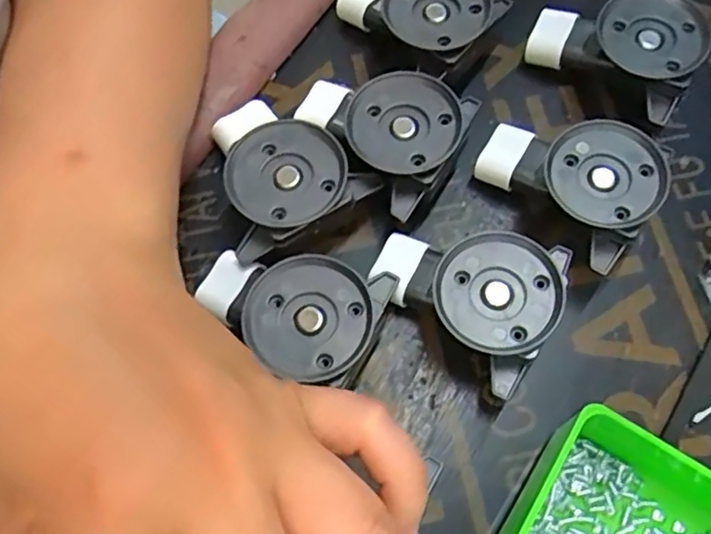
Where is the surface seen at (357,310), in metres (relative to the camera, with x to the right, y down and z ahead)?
(0.001, 0.014, 0.207)

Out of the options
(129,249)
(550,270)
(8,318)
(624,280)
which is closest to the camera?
(8,318)

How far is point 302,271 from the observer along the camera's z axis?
0.690 ft

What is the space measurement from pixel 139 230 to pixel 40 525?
80 mm

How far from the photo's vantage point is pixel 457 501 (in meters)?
0.209

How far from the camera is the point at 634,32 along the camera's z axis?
9.74 inches

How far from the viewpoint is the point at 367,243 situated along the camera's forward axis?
0.800 feet

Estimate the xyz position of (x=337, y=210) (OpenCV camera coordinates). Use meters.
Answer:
(-0.006, -0.020, 0.223)

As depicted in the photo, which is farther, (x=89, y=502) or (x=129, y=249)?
(x=129, y=249)

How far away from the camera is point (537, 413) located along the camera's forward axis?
217 millimetres

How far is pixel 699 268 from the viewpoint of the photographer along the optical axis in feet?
0.782

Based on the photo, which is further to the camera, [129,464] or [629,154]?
[629,154]

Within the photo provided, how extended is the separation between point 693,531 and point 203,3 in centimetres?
26.7

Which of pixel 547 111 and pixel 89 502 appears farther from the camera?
pixel 547 111

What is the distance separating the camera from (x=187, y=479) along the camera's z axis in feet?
0.409

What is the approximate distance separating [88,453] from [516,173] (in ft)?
0.586

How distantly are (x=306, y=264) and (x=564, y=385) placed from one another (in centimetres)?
10.1

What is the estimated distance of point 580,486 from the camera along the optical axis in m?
0.195

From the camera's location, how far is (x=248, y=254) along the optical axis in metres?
0.228

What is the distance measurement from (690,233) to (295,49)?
0.180m

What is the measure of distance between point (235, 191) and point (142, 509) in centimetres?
12.6

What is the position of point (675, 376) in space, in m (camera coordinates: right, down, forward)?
(0.116, 0.039, 0.221)

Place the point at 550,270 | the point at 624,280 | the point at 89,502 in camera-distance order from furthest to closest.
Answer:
1. the point at 624,280
2. the point at 550,270
3. the point at 89,502
